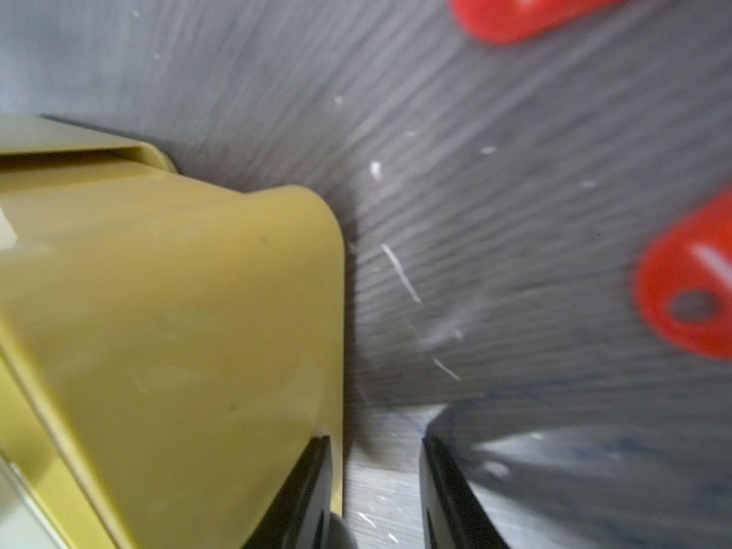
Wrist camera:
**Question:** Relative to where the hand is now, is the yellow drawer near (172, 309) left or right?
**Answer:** left

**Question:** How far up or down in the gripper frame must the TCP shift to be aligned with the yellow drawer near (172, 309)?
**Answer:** up: 5.9 cm

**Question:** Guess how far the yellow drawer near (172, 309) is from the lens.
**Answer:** approx. 5.4 cm

